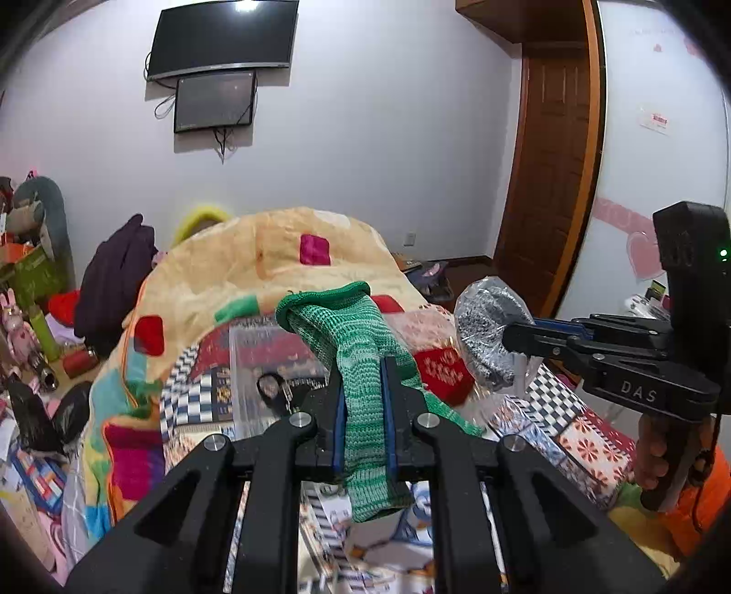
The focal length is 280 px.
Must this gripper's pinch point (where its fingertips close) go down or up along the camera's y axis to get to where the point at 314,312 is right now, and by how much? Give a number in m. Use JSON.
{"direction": "up", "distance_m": 0.027}

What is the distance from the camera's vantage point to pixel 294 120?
1.226 metres

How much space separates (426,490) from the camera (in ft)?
0.685

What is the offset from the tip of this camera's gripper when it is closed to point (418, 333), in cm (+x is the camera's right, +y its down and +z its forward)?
(9.9, 3.8, 39.4)

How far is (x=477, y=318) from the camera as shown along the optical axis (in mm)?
172

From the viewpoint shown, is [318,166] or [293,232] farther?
[318,166]

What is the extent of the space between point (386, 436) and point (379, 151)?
1.686 metres

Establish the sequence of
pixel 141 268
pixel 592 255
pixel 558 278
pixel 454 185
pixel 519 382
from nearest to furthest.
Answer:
pixel 519 382 → pixel 141 268 → pixel 592 255 → pixel 558 278 → pixel 454 185

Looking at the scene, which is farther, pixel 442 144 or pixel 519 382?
pixel 442 144

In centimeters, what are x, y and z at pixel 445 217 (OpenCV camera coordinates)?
(58.7, -57.6, 197.0)

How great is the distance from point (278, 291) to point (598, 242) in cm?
128.2

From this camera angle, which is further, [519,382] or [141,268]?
[141,268]

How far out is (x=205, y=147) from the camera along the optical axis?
43.10 inches

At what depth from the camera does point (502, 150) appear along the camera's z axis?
73.79 inches

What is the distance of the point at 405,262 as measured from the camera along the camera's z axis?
1605 millimetres

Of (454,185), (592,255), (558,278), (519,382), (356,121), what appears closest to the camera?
(519,382)

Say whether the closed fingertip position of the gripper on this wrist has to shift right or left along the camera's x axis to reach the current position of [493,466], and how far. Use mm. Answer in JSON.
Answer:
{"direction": "right", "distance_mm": 35}

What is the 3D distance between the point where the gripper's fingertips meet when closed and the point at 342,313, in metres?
0.028

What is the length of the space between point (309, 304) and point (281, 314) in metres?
0.015

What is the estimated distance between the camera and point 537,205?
1750mm

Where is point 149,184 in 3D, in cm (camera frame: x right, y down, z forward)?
(-111.3, -56.5, 103.8)

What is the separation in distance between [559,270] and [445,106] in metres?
1.266

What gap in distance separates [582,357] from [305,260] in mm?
667

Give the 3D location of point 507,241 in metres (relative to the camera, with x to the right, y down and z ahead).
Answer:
(1.176, -0.450, 2.106)

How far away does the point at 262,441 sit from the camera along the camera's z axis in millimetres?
68

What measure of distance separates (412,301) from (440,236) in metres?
1.501

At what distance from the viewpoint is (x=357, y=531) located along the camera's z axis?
0.169 meters
